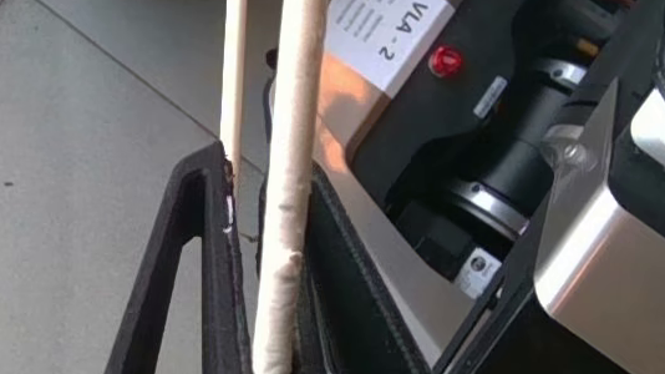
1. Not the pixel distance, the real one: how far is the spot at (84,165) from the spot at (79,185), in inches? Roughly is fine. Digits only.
1
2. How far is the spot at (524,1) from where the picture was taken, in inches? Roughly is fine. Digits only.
31
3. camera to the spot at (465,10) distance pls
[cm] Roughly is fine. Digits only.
78
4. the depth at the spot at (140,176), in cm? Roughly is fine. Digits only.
98
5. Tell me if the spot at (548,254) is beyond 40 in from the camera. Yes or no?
No.
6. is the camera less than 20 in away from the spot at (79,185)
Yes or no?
No.
